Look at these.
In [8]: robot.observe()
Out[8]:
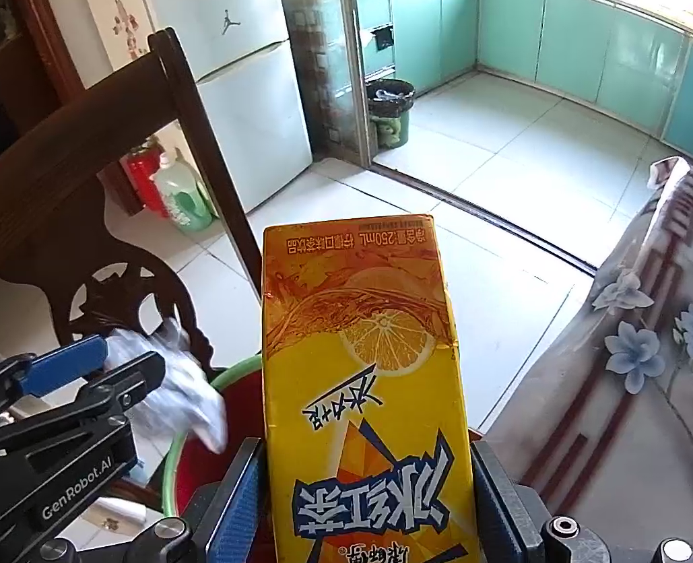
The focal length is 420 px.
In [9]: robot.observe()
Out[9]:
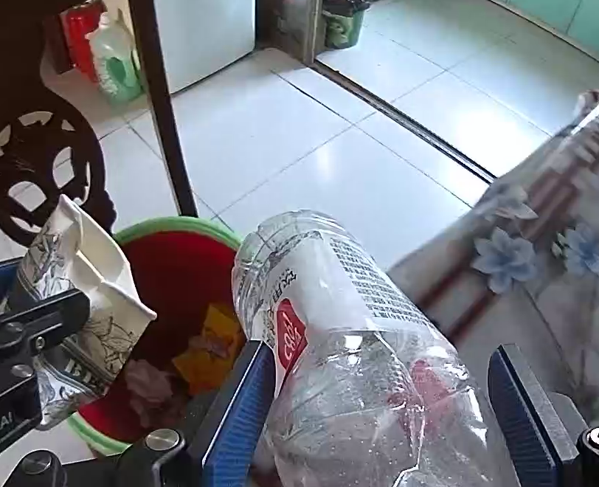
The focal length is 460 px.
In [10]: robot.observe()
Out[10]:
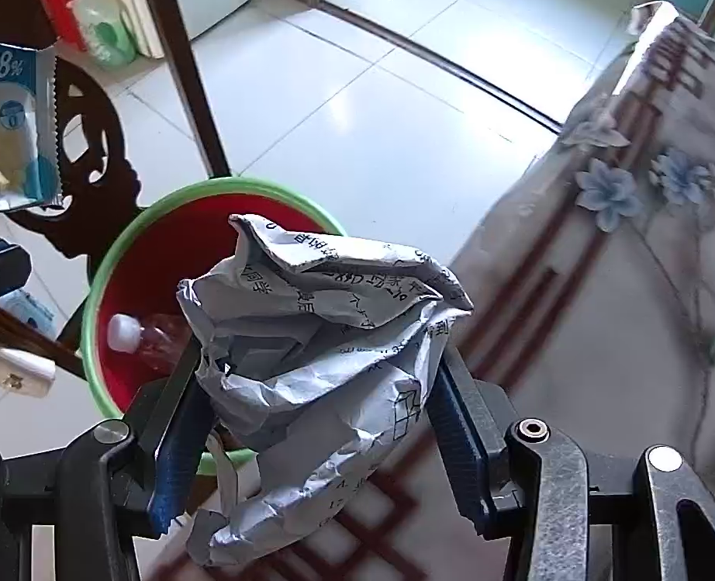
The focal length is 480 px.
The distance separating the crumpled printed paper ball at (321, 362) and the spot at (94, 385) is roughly 31.6 cm.
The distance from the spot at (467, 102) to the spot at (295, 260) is 144.9 cm.
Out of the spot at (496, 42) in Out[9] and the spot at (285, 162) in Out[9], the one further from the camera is the spot at (496, 42) in Out[9].
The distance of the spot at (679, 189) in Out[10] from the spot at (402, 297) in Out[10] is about 36.3 cm.
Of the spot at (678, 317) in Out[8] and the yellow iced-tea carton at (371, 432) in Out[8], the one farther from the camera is the spot at (678, 317) in Out[8].
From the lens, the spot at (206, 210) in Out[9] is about 135.3 cm away.
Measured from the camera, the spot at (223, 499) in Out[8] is 8.3 cm away.
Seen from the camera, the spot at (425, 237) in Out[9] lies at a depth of 130.2 cm.
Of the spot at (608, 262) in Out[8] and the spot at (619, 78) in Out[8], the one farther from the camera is the spot at (619, 78) in Out[8].
